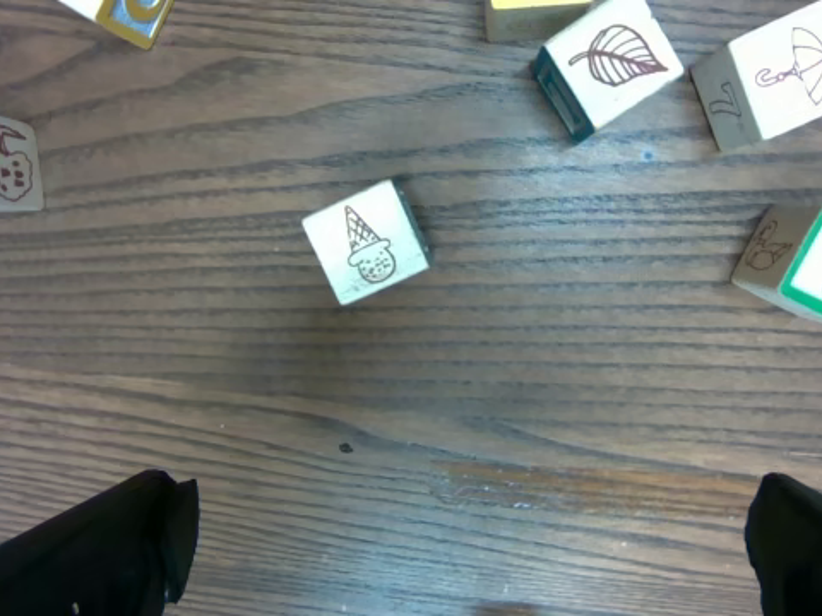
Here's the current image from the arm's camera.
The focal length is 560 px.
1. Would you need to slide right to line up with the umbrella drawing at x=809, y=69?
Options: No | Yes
Yes
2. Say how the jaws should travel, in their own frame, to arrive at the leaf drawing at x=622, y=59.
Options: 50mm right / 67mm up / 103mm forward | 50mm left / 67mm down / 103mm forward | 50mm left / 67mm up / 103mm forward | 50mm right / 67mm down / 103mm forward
50mm right / 67mm up / 103mm forward
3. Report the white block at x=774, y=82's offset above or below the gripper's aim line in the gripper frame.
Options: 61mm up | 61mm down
61mm up
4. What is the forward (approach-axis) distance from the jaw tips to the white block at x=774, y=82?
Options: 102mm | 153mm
102mm
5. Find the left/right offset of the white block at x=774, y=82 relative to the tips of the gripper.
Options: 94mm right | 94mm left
94mm right
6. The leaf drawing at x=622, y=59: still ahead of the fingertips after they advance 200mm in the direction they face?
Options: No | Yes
No
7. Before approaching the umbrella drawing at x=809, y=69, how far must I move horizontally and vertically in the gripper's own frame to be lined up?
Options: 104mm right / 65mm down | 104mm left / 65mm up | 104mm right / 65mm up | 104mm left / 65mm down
104mm right / 65mm up
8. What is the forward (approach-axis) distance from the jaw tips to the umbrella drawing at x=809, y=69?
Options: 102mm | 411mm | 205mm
102mm
